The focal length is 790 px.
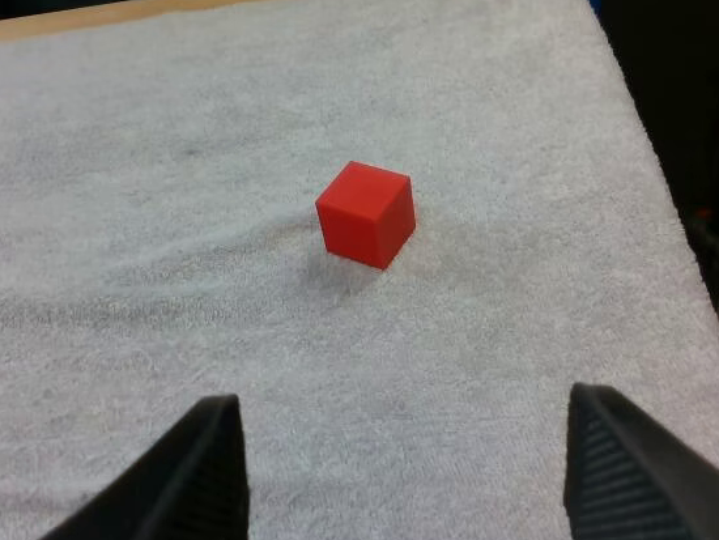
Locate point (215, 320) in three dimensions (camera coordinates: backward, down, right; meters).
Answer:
(-0.435, 0.028, -0.079)

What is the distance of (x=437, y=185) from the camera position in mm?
485

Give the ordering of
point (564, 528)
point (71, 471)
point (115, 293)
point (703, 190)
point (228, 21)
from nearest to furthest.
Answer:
point (564, 528) → point (71, 471) → point (115, 293) → point (228, 21) → point (703, 190)

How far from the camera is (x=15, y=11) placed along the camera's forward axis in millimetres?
789

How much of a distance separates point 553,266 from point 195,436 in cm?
34.7

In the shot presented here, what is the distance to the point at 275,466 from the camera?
0.368 m

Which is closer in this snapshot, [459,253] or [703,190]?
[459,253]

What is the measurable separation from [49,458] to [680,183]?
42.77 inches

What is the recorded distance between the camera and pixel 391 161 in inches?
19.90

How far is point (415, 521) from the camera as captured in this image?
13.41 inches

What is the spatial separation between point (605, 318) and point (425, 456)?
0.118 metres

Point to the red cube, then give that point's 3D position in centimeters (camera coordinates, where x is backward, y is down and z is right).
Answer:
[366,213], at (-41.9, -3.0, 0.4)

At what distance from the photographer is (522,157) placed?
0.491m

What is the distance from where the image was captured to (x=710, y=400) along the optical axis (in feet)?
1.182

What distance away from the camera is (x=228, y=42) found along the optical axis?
633 mm

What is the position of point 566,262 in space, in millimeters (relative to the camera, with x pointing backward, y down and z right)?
(-428, -4, 111)

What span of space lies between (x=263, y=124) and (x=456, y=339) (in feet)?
0.763

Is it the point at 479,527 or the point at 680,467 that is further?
the point at 479,527
